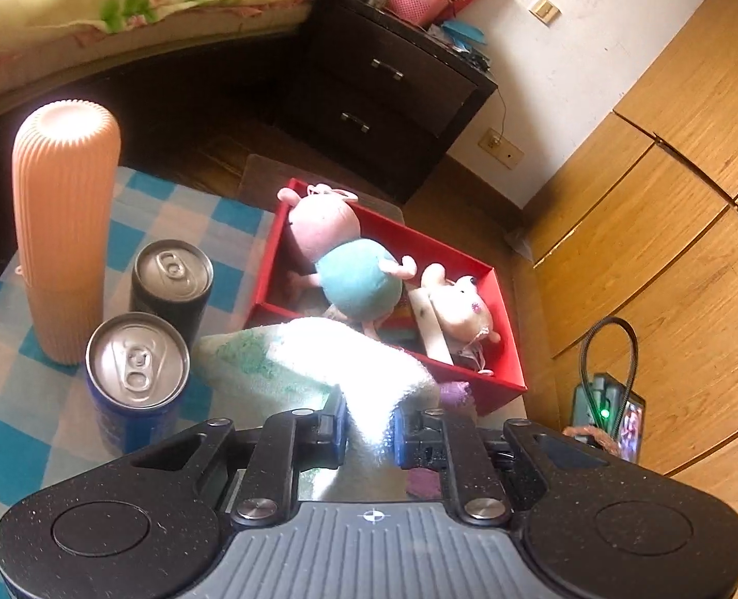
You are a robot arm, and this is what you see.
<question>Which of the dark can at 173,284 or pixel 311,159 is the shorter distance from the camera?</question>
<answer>the dark can at 173,284</answer>
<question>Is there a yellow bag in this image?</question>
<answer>no</answer>
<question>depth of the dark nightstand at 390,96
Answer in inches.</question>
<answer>about 37.8 inches</answer>
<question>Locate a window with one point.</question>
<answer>no window visible</answer>
